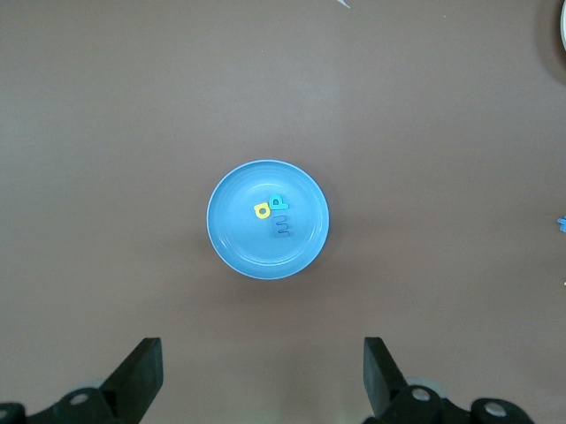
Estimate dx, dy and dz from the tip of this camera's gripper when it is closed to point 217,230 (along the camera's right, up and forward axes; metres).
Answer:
(-0.101, 0.039, 0.398)

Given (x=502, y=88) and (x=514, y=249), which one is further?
(x=514, y=249)

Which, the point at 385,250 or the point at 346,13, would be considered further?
the point at 385,250

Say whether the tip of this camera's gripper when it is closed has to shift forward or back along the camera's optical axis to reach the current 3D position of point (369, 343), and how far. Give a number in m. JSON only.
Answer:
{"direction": "back", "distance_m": 0.023}

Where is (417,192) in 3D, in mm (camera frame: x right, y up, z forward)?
(220, 40, 569)

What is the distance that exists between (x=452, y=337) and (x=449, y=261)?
0.479ft

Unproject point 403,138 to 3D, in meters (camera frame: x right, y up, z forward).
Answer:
(0.191, 0.126, 0.553)

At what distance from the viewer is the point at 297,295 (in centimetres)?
60.0

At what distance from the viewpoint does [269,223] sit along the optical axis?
570 mm

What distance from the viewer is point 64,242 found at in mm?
581

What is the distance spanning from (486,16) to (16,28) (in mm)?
721

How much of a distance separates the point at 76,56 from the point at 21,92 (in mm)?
107

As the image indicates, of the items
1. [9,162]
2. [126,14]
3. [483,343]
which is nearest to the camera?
[126,14]

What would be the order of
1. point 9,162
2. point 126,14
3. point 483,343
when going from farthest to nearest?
point 483,343 → point 9,162 → point 126,14

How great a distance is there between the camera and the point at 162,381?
0.507 feet

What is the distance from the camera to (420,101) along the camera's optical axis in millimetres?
543

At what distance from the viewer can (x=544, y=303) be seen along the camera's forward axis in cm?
60.6

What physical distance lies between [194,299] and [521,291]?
22.76 inches

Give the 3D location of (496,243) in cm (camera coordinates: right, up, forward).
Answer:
(36.3, -4.7, 58.5)

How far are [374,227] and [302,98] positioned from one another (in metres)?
0.24

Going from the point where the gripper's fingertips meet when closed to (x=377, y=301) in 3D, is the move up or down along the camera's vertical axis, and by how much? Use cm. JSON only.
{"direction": "down", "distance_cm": 8.9}

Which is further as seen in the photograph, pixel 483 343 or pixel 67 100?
pixel 483 343

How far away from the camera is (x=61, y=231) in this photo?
577mm

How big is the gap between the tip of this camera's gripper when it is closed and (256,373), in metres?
0.52

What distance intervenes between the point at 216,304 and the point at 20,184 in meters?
0.38

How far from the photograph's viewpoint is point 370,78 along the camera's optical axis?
0.54 metres

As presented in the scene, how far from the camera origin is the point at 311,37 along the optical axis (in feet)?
1.73
